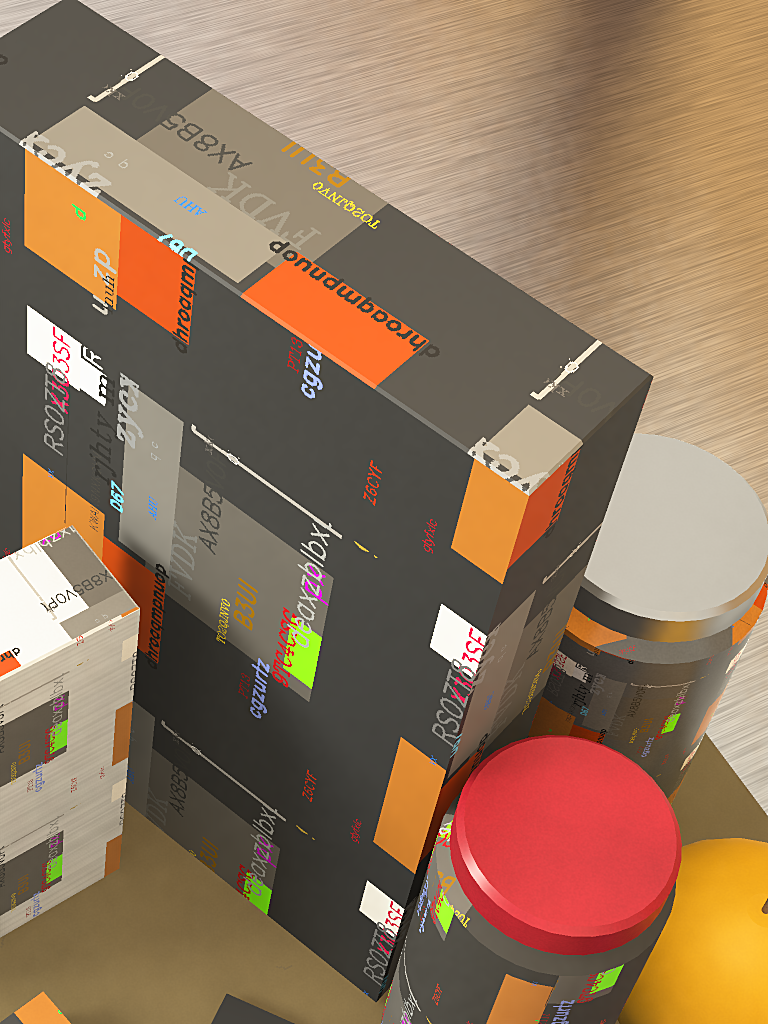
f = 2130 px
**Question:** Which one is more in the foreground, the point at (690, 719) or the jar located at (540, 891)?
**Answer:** the jar located at (540, 891)

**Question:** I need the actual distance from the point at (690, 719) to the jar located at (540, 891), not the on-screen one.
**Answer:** approx. 12.4 cm

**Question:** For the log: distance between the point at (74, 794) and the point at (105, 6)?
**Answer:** approx. 144.5 cm

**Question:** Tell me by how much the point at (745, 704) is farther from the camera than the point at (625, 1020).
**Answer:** approx. 90.6 cm

